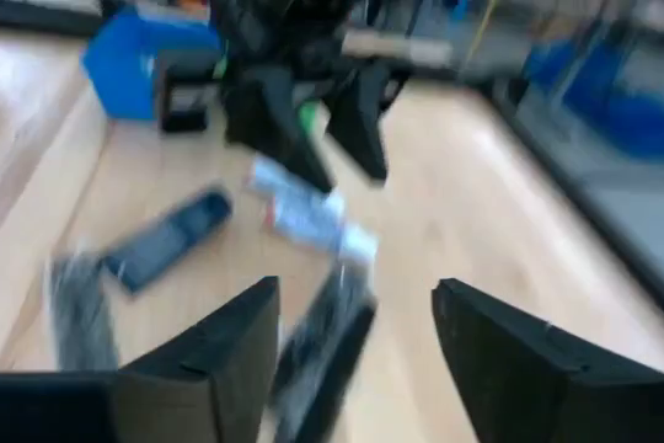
the dark packet at pixel x=167, y=240 overall length ... 4 inches
camera range to the dark packet at pixel x=167, y=240 ... 11 inches
estimated depth of the white-and-blue tube at pixel x=309, y=215 ... 13 inches
